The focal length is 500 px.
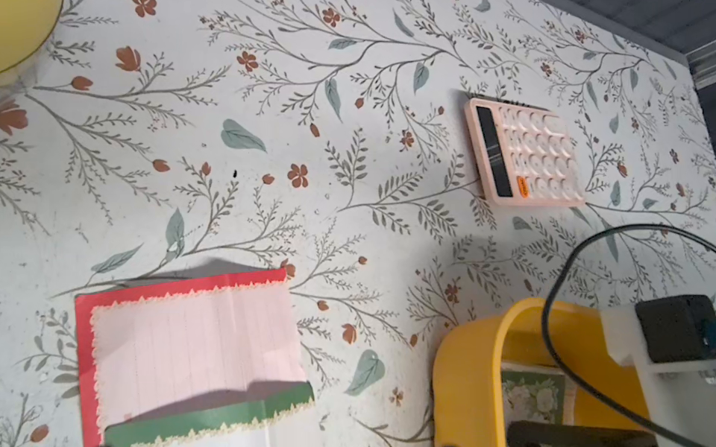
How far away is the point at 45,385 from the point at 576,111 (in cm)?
51.8

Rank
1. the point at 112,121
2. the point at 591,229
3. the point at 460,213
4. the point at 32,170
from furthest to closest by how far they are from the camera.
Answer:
the point at 591,229, the point at 460,213, the point at 112,121, the point at 32,170

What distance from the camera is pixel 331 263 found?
12.92 inches

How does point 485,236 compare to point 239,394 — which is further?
point 485,236

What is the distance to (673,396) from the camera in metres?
0.288

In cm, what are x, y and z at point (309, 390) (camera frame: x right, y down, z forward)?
(-3.0, 9.0, 29.6)

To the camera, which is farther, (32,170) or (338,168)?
(338,168)

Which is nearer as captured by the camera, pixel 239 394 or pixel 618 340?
pixel 239 394

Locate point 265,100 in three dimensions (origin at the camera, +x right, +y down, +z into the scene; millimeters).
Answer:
(-64, -77, 325)

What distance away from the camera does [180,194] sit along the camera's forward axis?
0.276 metres

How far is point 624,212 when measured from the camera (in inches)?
21.48

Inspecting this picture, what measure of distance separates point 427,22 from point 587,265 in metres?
0.244

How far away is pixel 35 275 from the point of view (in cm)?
22.3

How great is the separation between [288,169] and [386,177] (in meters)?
0.082

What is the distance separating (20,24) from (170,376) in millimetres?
168

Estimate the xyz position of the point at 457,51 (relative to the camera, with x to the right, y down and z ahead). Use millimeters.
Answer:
(84, -144, 458)

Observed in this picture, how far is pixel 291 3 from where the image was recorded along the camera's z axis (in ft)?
1.173

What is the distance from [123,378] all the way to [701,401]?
286mm

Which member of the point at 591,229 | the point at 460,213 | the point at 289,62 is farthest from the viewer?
the point at 591,229

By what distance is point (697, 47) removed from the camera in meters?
0.778

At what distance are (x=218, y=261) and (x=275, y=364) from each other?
6.4cm

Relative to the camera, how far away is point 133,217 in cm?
25.8

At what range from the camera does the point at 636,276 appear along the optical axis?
529 mm
